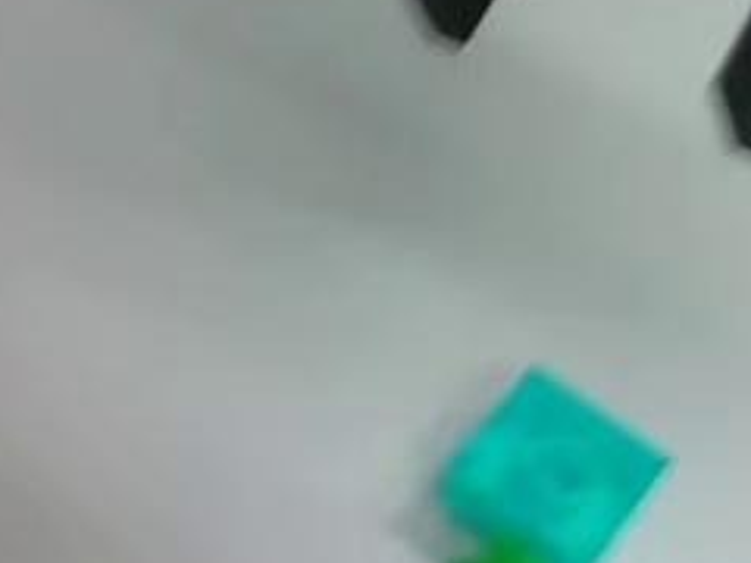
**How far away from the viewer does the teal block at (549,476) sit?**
337 mm

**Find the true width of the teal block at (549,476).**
30 mm

